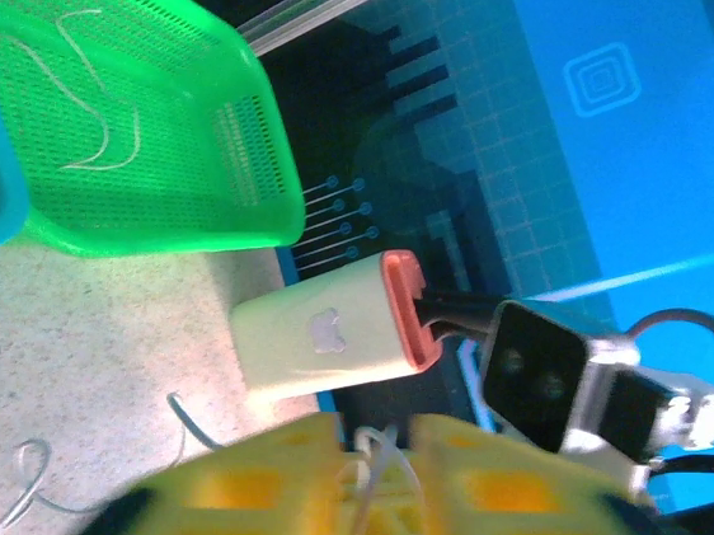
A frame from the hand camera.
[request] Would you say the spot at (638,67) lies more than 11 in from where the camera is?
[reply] Yep
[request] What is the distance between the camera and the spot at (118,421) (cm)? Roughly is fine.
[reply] Estimated at 41 cm.
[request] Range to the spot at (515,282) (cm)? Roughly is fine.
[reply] Maybe 65 cm.
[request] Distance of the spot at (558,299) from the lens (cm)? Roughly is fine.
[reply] Roughly 63 cm.
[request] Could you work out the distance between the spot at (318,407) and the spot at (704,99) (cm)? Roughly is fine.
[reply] Roughly 61 cm in a straight line.
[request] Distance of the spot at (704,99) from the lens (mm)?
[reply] Close to 551 mm.
